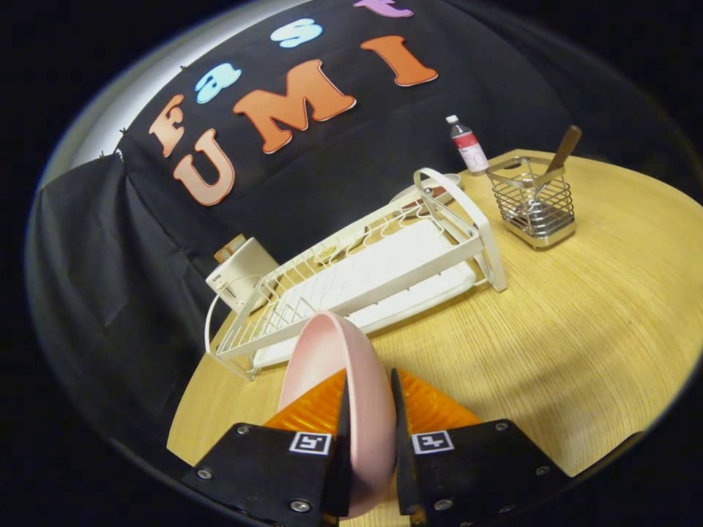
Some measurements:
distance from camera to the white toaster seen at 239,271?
around 53.2 centimeters
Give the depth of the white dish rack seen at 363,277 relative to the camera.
around 38.0 centimeters
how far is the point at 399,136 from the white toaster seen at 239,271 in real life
around 62.2 centimeters
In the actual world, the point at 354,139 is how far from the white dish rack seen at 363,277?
around 52.6 centimeters
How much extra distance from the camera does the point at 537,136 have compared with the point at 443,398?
around 42.3 centimeters
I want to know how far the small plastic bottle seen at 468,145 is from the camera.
around 45.3 centimeters
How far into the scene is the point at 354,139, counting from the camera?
around 63.7 centimeters
